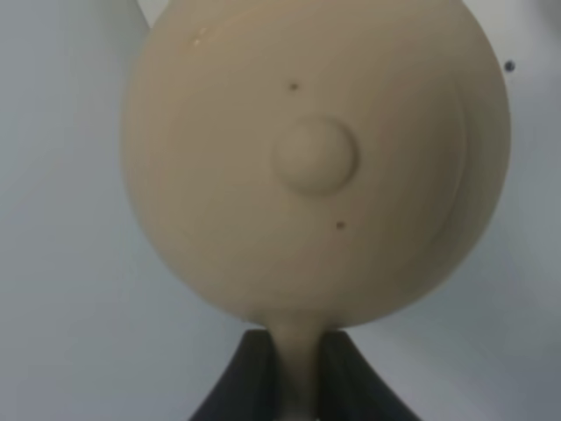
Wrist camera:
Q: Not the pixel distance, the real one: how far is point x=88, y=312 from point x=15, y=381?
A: Somewhere around 59 mm.
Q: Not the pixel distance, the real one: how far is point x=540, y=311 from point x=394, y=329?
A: Somewhere around 77 mm.
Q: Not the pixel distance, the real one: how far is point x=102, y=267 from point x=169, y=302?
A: Somewhere around 49 mm.
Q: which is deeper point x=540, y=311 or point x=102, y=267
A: Looks like point x=102, y=267.
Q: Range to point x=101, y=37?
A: The depth is 359 mm.
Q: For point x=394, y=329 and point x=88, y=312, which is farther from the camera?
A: Point x=88, y=312.
